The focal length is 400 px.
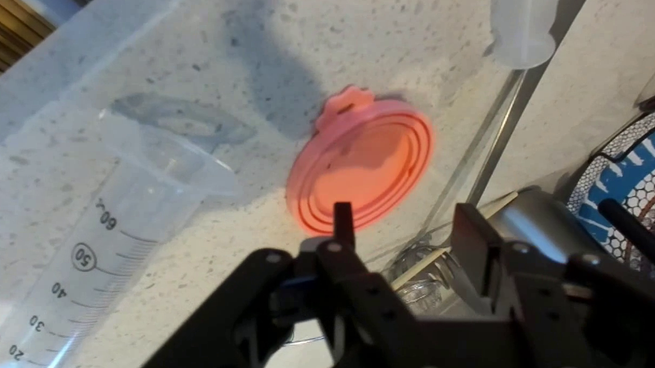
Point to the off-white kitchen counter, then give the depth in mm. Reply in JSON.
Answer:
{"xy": [425, 57], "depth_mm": 198}

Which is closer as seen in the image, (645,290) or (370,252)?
(645,290)

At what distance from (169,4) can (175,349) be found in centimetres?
10.0

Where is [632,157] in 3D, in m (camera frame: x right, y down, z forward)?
(0.361, -0.032, 0.464)

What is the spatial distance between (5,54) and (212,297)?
8.97 inches

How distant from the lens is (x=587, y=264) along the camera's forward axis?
114mm

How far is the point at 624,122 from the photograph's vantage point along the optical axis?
18.36 inches

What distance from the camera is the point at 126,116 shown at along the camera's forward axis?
13.8cm

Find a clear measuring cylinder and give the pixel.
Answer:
(118,218)

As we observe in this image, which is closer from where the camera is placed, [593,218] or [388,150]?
[388,150]

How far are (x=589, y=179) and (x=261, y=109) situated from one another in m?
0.47

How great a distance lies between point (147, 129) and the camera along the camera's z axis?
0.470 ft

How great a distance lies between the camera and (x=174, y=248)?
194mm

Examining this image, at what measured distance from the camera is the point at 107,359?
22.4cm

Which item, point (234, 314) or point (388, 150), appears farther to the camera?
point (388, 150)

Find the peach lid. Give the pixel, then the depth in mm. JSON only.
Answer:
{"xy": [361, 165], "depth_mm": 223}

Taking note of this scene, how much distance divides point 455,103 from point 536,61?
4.8 cm

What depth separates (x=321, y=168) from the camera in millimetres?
207

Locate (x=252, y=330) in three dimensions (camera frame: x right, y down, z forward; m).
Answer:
(-0.018, 0.036, 0.097)

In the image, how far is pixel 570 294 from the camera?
113 millimetres
